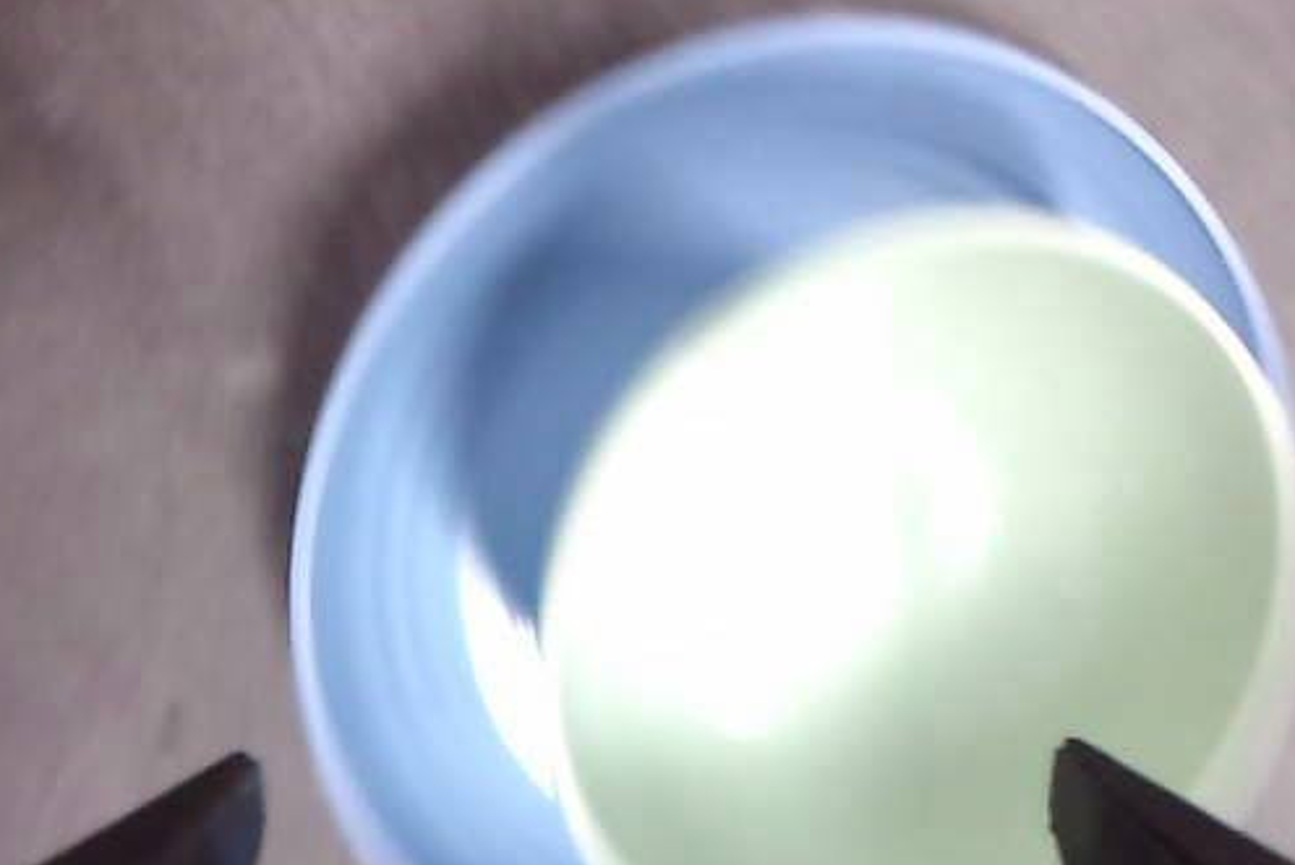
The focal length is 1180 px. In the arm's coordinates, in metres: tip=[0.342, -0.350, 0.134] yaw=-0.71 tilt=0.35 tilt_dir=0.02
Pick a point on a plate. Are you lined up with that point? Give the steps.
Plate: pixel (421, 625)
Spot straight below the gripper: (561, 638)
Error right in the image ≈ -0.020 m
Error up in the image ≈ -0.005 m
Image right, in the arm's axes = (cos(yaw), sin(yaw)) = (cos(-0.71), sin(-0.71)) = (0.758, -0.652)
Image up, in the arm's axes = (-sin(yaw), cos(yaw)) = (0.652, 0.758)
Move = error right × image right + error up × image up = -0.020 × (0.758, -0.652) + (-0.005) × (0.652, 0.758) = (-0.018, 0.009) m
Goal = tip + move = (0.342, -0.350) + (-0.018, 0.009) = (0.324, -0.341) m
Length of the move = √((-0.018)² + 0.009²) = 0.02012 m
Lined up (within 0.02 m)? 0.02012 ≥ 0.02, so no
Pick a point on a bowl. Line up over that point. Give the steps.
Bowl: pixel (930, 625)
Spot straight below the gripper: (561, 638)
Error right in the image ≈ 0.088 m
Error up in the image ≈ -0.014 m
Image right, in the arm's axes = (cos(yaw), sin(yaw)) = (cos(-0.71), sin(-0.71)) = (0.758, -0.652)
Image up, in the arm's axes = (-sin(yaw), cos(yaw)) = (0.652, 0.758)
Move = error right × image right + error up × image up = 0.088 × (0.758, -0.652) + (-0.014) × (0.652, 0.758) = (0.058, -0.068) m
Goal = tip + move = (0.342, -0.350) + (0.058, -0.068) = (0.400, -0.418) m
Length of the move = √(0.058² + (-0.068)²) = 0.089 m
Lined up before moving (within 0.02 m)? 0.089 ≥ 0.02, so no
